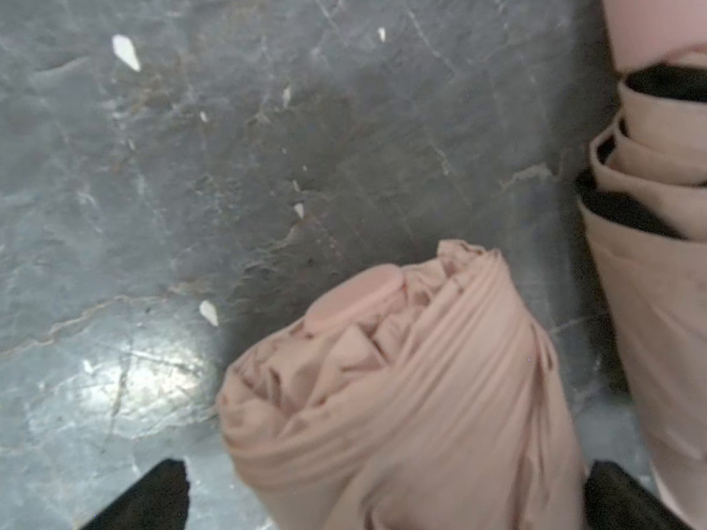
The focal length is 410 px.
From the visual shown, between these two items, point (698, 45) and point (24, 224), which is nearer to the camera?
point (698, 45)

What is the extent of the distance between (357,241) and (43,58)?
7.4cm

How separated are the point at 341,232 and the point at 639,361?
78 mm

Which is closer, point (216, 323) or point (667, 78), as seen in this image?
point (667, 78)

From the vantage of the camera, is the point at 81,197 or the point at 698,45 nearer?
the point at 698,45

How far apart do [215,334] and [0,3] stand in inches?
3.02

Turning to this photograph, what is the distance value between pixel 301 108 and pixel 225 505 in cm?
10.3

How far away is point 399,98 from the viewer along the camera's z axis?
0.302 feet

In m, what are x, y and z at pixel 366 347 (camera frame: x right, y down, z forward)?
(0.003, 0.014, 0.077)

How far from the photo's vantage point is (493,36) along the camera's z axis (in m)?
0.088

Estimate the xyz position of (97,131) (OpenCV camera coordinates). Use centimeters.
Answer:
(-5.5, -2.7, 9.3)

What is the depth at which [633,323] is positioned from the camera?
90mm

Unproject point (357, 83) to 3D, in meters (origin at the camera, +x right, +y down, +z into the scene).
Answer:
(0.001, -0.038, 0.091)

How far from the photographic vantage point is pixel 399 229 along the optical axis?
0.100 meters

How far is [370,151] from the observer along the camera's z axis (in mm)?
95

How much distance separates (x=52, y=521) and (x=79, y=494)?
11 millimetres

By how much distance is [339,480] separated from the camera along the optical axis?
7.3cm

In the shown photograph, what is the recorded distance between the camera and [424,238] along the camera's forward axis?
10.1cm

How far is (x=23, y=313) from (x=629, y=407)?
16.3cm

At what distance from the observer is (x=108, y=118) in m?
0.093

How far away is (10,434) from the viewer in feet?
0.372
